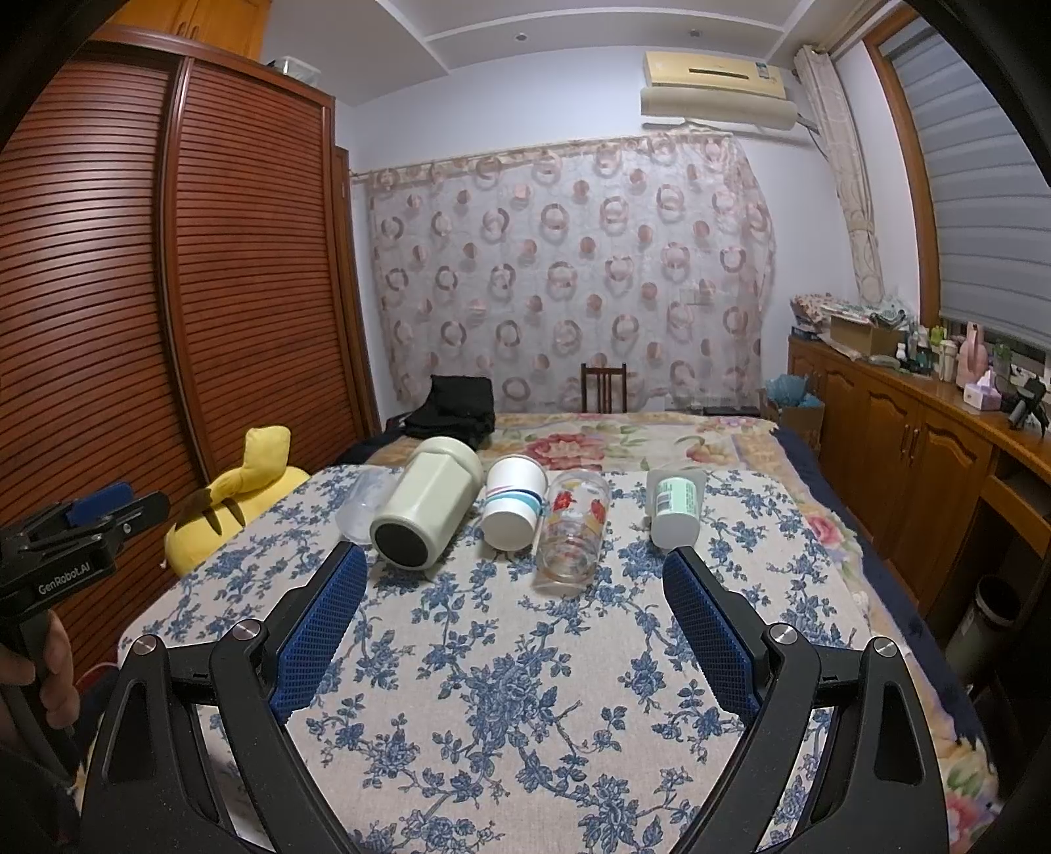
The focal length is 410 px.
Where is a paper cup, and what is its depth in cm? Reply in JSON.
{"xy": [516, 485], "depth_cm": 39.5}
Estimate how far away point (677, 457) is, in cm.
113.4
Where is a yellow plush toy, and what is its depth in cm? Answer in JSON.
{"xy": [217, 511], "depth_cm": 63.9}
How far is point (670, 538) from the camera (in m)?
0.35
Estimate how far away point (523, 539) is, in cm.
37.7
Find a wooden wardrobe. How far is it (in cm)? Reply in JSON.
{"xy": [180, 307], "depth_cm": 67.5}
